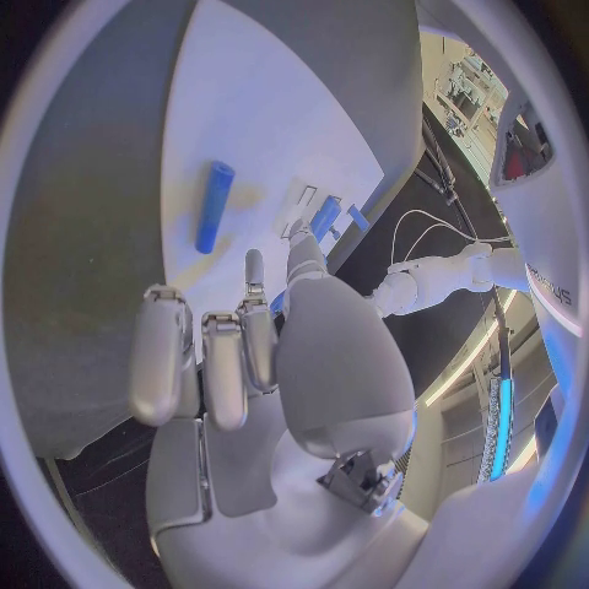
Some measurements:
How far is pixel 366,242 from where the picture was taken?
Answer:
About 71.2 cm.
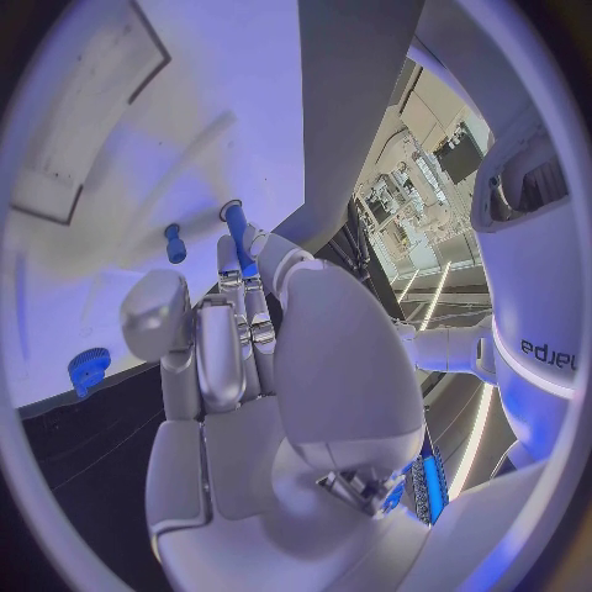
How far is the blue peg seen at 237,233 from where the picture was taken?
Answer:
About 12.3 cm.
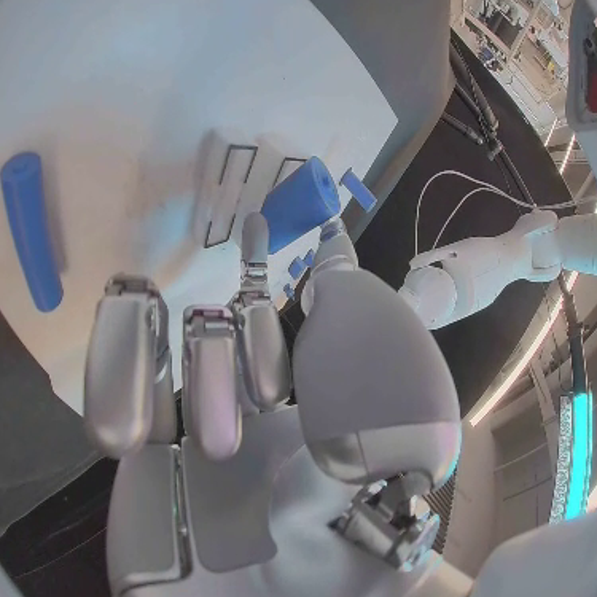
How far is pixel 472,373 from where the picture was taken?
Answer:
About 82.6 cm.
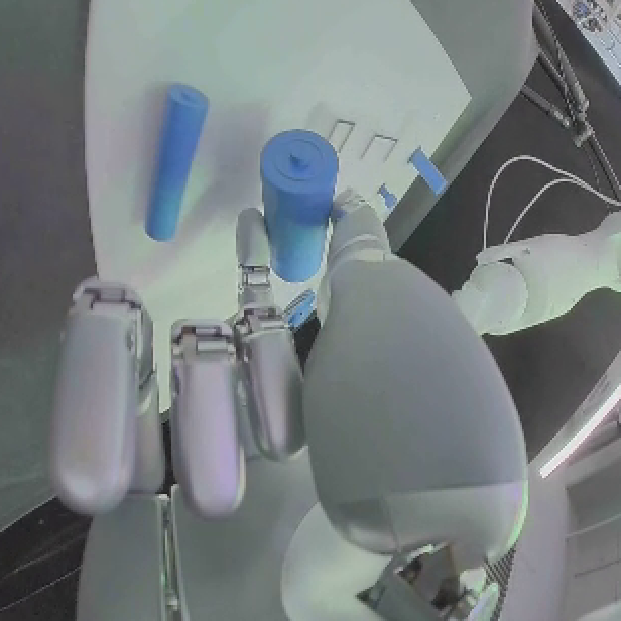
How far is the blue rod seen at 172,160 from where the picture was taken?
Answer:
About 8.0 cm.
